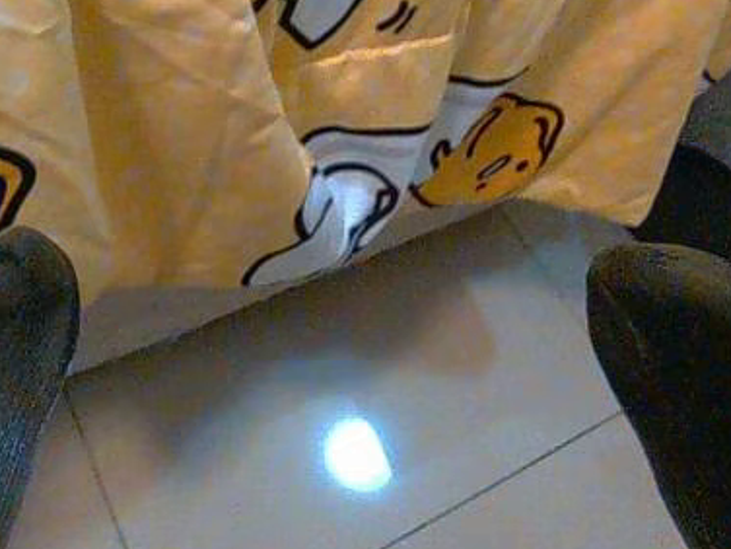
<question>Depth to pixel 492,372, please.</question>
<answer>About 0.861 m.</answer>
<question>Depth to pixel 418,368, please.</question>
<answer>About 0.839 m.</answer>
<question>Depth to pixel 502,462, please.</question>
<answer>About 0.823 m.</answer>
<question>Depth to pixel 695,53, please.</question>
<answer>About 0.575 m.</answer>
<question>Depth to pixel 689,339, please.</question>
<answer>About 0.086 m.</answer>
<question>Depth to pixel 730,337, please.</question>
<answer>About 0.080 m.</answer>
